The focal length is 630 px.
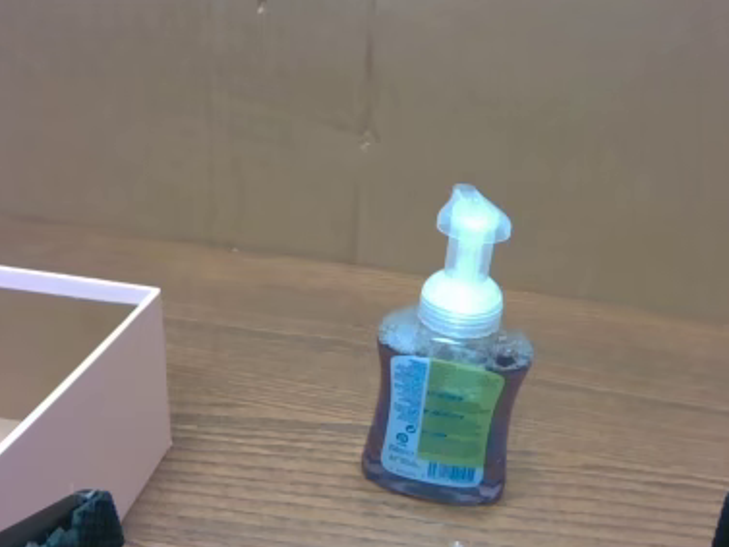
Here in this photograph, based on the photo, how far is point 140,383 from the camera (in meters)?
0.319

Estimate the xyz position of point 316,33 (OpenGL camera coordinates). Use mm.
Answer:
(-41, 209, -560)

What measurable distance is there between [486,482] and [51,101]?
1.783 ft

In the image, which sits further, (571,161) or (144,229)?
(144,229)

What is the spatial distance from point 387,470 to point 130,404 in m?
0.141

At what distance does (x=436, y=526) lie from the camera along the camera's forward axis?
33.1 cm

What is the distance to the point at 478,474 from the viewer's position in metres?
0.339

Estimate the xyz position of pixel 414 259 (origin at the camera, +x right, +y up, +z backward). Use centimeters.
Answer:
(5.1, 1.3, -62.9)

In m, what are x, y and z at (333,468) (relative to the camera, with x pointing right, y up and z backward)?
(-0.018, -0.115, -0.368)

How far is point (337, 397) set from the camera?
0.433 meters

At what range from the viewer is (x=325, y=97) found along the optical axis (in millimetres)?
580

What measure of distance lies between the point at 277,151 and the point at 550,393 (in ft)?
1.106

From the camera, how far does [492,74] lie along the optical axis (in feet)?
1.794

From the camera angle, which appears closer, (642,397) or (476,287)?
(476,287)

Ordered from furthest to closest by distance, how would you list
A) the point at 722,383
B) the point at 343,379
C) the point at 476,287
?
the point at 722,383
the point at 343,379
the point at 476,287

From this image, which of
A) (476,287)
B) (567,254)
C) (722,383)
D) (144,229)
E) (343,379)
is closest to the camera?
(476,287)

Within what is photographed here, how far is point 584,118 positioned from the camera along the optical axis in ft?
1.796

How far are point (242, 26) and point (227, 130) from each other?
9.5cm

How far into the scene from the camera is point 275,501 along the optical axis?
1.118ft

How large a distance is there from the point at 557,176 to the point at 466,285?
30.8cm

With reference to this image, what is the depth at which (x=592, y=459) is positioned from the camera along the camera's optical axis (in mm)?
391

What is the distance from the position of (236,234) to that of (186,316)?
0.499ft

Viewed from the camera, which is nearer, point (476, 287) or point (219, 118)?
point (476, 287)
